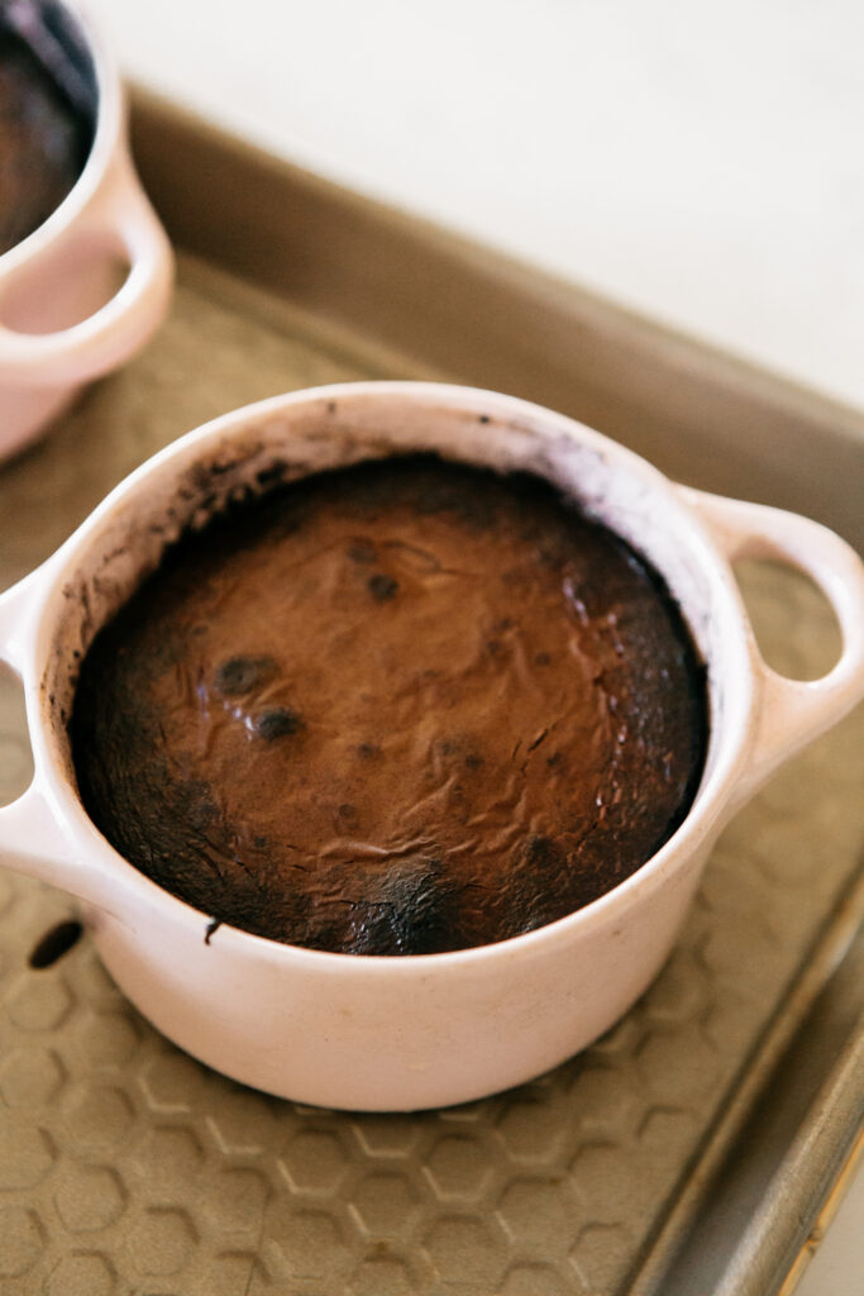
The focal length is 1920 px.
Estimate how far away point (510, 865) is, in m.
0.26
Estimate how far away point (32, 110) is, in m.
0.32
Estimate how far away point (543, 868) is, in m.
0.26
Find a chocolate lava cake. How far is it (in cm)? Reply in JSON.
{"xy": [392, 710], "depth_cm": 27.1}
